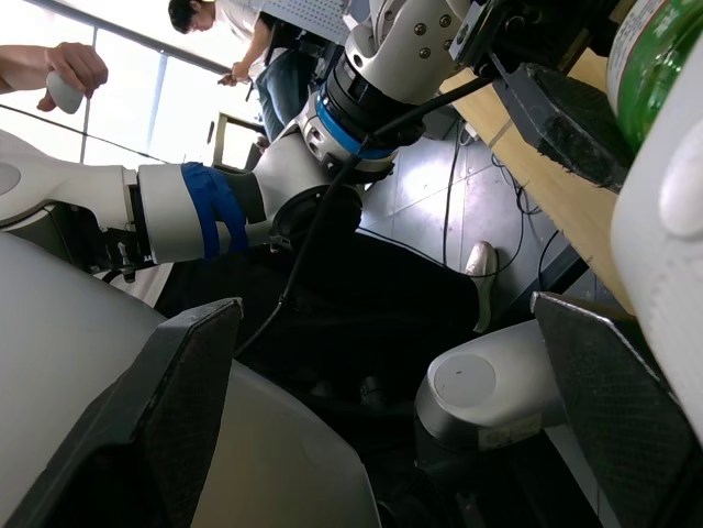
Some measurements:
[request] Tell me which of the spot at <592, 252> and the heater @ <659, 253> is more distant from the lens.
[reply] Depth comparison of the spot at <592, 252> and the heater @ <659, 253>: the farther is the spot at <592, 252>.
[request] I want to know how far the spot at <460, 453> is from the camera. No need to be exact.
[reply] From the viewpoint of this photo, the spot at <460, 453> is 39 cm away.
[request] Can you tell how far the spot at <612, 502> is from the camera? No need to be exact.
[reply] The spot at <612, 502> appears at a camera distance of 7 cm.
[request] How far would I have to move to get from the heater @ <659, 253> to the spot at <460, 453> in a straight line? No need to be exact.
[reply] distance from the heater @ <659, 253> to the spot at <460, 453> is roughly 38 cm
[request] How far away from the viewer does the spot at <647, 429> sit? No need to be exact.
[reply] The spot at <647, 429> lies at roughly 6 cm from the camera.
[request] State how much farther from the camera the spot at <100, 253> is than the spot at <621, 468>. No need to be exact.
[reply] The spot at <100, 253> is farther from the camera than the spot at <621, 468> by 19 cm.
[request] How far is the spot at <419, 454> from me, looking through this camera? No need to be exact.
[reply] The depth of the spot at <419, 454> is 39 cm.
